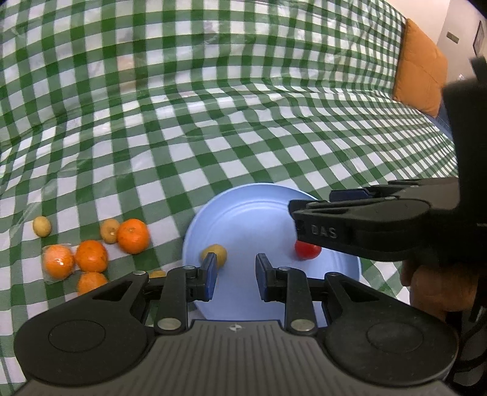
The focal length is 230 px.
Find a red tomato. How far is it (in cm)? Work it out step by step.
Pixel: (305, 250)
Endpoints: (294, 248), (318, 255)
Size in pixels = √((318 − 294)² + (255 − 248)²) = 25 px
Real size ≈ 2.8 cm
Depth = focal length × real size / size in pixels = 230 × 2.8 / 25 = 25.8 cm
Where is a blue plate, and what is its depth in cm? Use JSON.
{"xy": [247, 219], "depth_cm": 27.0}
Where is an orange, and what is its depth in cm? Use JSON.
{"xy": [92, 256], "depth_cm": 19.1}
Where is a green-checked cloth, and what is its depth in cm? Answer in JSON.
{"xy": [139, 109], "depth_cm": 37.3}
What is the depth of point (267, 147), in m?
0.36
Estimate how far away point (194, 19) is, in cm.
34.3
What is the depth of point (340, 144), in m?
0.41
